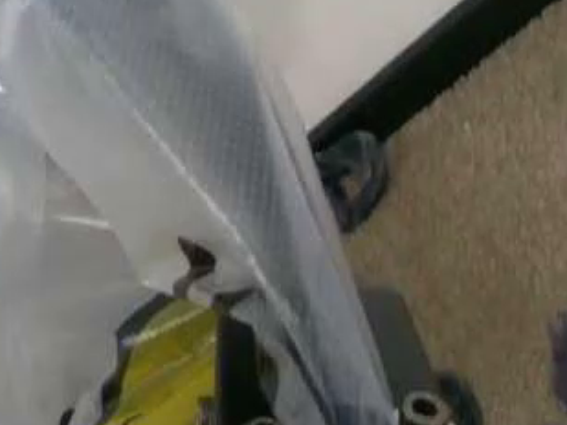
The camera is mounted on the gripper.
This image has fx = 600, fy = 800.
Query: What's the range from the camera to the surface at (490, 134)? Roughly is fine.
Result: 49 cm
Query: So how far away from us is the surface at (444, 237) in this picture? Roughly is fine.
Result: 48 cm
Query: Now determine: the surface at (400, 134) or the surface at (560, 178), which is farther from the camera?
Result: The surface at (400, 134)
Query: Depth of the surface at (470, 240) from the viewer? Roughly is fine.
Result: 46 cm
Query: What is the distance between the surface at (400, 134) and the surface at (444, 237), measured point to point? Roughly is fine.
Result: 9 cm
